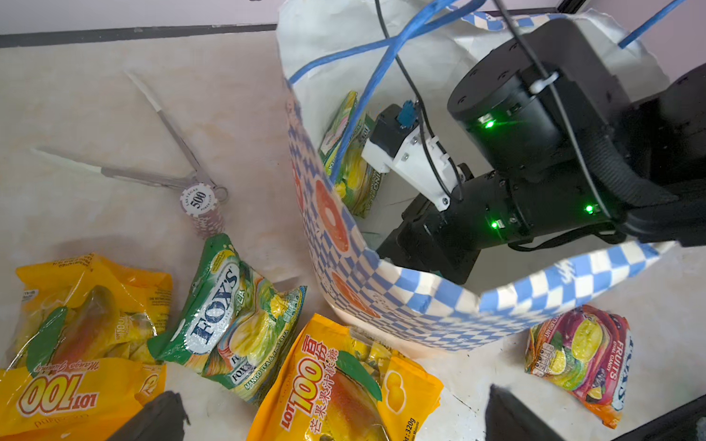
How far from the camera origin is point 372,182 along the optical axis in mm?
423

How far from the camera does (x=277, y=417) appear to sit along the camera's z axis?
0.945 feet

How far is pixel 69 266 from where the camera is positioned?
283mm

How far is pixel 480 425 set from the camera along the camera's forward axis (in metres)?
0.382

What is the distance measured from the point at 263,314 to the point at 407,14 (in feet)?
0.991

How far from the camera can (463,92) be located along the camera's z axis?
0.200 m

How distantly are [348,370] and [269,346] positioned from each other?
0.088 m

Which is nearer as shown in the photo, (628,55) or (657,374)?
(628,55)

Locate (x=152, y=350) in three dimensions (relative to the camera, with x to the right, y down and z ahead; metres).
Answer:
(-0.193, 0.117, 0.287)

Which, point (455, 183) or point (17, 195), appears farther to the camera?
point (17, 195)

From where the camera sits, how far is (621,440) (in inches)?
16.17

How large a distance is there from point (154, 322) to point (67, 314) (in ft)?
0.257

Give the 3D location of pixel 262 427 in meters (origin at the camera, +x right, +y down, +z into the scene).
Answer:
(-0.087, 0.185, 0.291)

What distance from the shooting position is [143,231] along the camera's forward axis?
1.257ft

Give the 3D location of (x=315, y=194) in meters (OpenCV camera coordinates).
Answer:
(-0.023, -0.014, 0.188)

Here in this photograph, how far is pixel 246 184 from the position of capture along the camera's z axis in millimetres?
438

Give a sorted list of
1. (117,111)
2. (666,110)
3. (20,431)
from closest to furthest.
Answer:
(666,110) < (20,431) < (117,111)

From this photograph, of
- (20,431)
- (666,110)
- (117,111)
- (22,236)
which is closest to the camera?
(666,110)

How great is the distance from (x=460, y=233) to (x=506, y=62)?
4.62 inches

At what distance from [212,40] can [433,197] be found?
482 millimetres

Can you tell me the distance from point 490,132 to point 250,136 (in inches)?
14.57

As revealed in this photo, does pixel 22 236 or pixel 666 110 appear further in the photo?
pixel 22 236

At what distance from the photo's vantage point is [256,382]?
31.9cm
